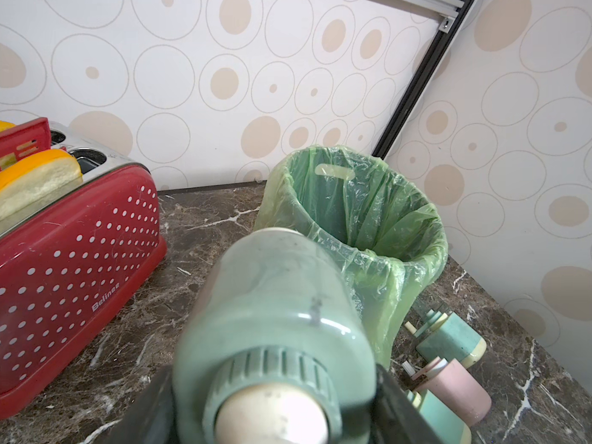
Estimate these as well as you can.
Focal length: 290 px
Prompt: what is distance of the toaster at [41, 273] to the camera
Tell me briefly.
Response: 24.2 cm or so.

Prompt: Distance of the green sharpener at [277, 316] from camera < 4 cm?
Response: No.

Prompt: which one closer to camera, pixel [282, 282] or pixel [390, 61]? Answer in a sentence.
Response: The nearer one is pixel [282, 282].

Prompt: What is the distance between pixel [390, 61] and the toaster at [41, 273], measured point to point? Tell me briefly.
Response: Roughly 79.9 cm in a straight line.

Prompt: What's the length of the vector from pixel [68, 434] to the green sharpener at [277, 316]? Answer in a sentence.
Response: I get 38.0 cm.

Prompt: Pick the farther one: pixel [522, 80] or pixel [83, 12]. Answer in a sentence.
Response: I think pixel [522, 80].

